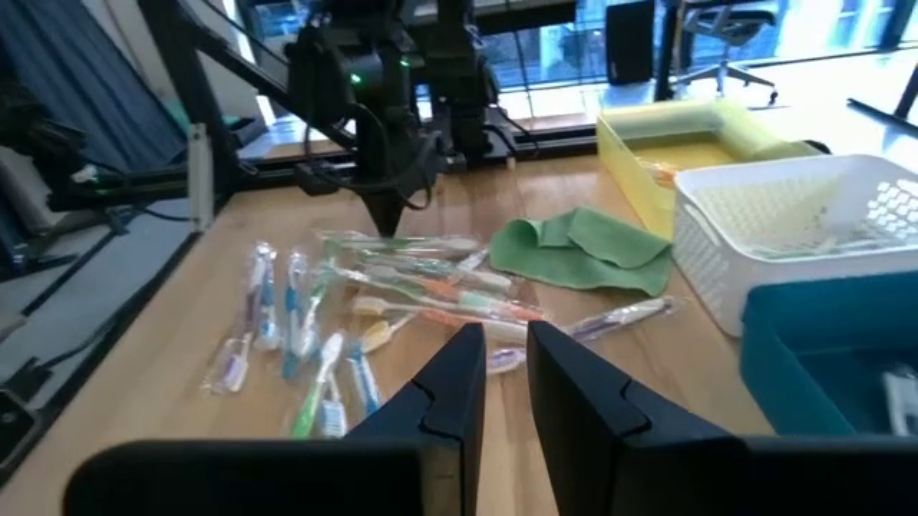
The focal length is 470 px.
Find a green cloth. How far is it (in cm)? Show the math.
Location: (578, 250)
Endpoints: (492, 241), (668, 255)
Apparent size = √((668 − 492)² + (255 − 241)²) = 177 px
Physical size ≈ 17.8 cm
Depth = focal length × physical size / apparent size = 470 × 17.8 / 177 = 47.3 cm
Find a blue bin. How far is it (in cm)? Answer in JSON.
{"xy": [829, 330], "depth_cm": 34.2}
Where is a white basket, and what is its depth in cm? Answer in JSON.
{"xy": [798, 220], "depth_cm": 45.6}
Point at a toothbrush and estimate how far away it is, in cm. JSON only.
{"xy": [304, 422], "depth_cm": 33.3}
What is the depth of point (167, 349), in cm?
42.6
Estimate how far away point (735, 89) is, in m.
3.255
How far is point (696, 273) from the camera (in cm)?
40.9
